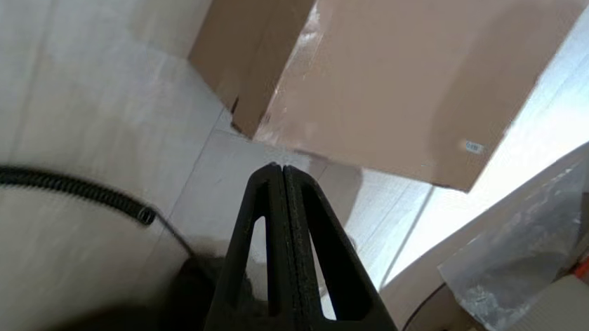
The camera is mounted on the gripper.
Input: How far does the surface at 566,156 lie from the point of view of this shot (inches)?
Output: About 32.7 in
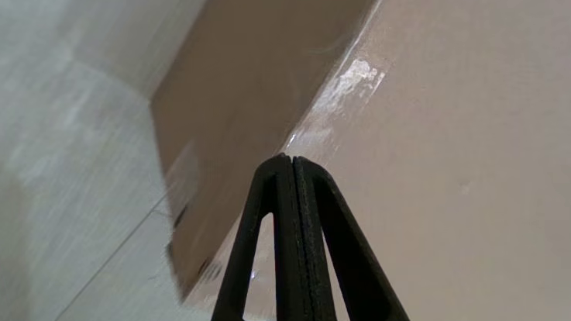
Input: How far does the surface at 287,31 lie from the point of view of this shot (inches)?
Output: About 8.2 in
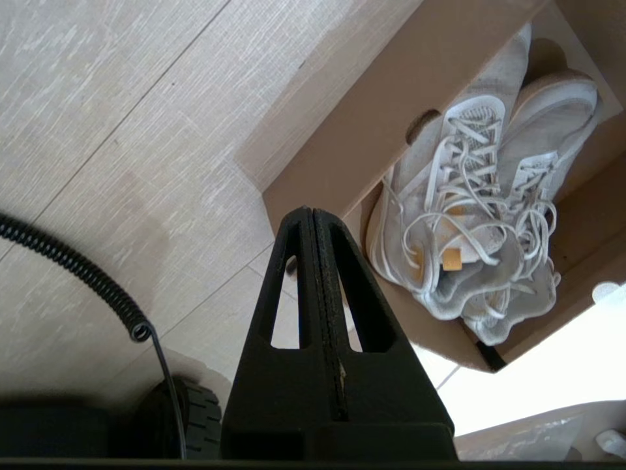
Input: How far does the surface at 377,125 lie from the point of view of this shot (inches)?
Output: About 13.6 in
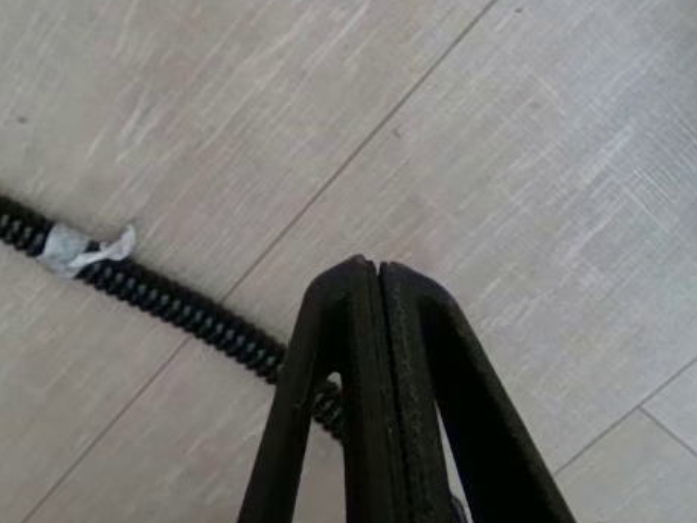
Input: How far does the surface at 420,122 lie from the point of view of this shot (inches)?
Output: About 18.3 in
